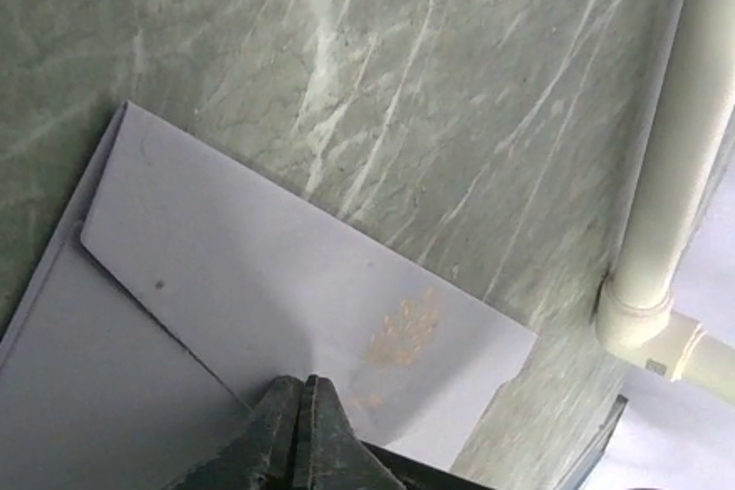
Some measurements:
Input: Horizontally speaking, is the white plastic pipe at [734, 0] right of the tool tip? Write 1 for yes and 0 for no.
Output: 1
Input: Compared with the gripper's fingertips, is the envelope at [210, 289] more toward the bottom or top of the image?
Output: top
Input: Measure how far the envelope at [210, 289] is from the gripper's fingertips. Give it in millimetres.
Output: 40 millimetres
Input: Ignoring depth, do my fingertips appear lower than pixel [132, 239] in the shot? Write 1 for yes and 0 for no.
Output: 1
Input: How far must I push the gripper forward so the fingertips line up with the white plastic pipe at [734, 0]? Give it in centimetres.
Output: 13.4 centimetres
